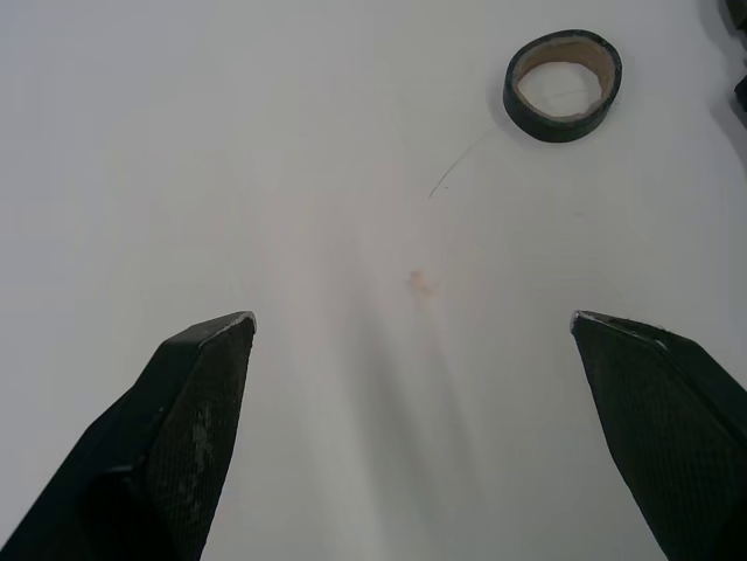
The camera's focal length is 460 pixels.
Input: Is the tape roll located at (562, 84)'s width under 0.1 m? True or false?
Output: true
